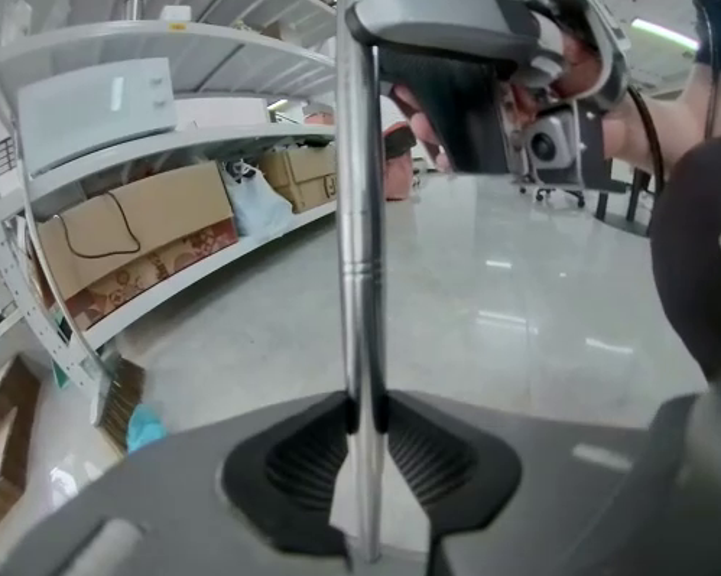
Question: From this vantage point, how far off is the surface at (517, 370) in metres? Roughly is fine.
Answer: 0.34 m.

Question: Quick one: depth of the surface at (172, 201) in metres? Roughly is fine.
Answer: 0.48 m.

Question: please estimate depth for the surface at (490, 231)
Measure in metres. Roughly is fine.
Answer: 0.95 m.

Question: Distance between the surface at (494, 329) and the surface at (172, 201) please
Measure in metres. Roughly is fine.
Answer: 0.90 m.

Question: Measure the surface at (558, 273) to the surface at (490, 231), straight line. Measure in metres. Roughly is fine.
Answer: 0.44 m.

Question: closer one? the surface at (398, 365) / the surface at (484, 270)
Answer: The surface at (398, 365).

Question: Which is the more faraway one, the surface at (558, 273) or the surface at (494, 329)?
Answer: The surface at (558, 273).

